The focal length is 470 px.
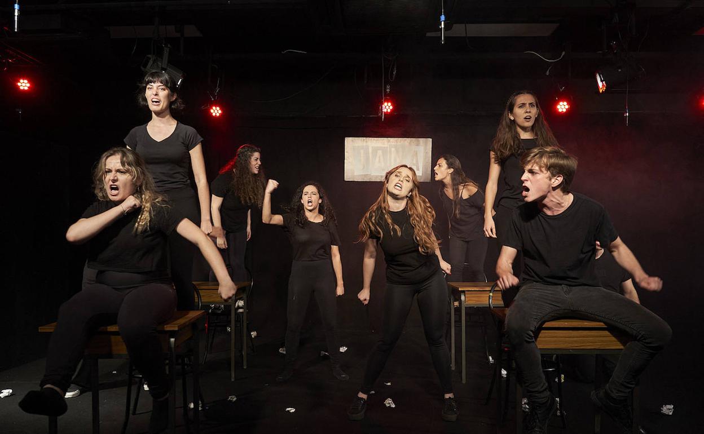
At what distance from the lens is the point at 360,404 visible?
11.2 feet

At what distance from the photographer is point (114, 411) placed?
3.64 meters

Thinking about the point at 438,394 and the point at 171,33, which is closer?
the point at 438,394

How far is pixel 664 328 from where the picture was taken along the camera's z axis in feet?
8.41

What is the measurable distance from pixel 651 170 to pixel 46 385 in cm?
742

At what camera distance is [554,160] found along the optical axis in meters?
2.84

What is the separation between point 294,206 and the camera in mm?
4777

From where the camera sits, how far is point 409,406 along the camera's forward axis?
370 cm

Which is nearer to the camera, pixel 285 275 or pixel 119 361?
pixel 119 361

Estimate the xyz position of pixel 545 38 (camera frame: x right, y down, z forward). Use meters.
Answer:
(2.76, -2.56, 6.64)

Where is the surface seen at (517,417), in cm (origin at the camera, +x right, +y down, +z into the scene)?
(96, 117, 271)

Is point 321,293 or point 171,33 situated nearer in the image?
point 321,293

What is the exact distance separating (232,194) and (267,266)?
154 cm

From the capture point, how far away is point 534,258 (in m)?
2.93

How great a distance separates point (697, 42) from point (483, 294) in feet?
16.9

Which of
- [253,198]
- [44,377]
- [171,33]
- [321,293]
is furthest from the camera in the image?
[171,33]

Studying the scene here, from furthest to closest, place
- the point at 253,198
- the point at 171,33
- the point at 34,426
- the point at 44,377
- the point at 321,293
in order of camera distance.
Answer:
the point at 171,33 > the point at 253,198 > the point at 321,293 > the point at 34,426 > the point at 44,377

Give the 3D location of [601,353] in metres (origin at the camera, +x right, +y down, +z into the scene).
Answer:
(1.44, 0.79, 2.69)

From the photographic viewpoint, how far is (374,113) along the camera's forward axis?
6.81 m

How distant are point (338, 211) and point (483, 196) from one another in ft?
6.97

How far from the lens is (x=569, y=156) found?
2912mm

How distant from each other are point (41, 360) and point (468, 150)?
19.9 feet

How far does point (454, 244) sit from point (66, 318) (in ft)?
14.7
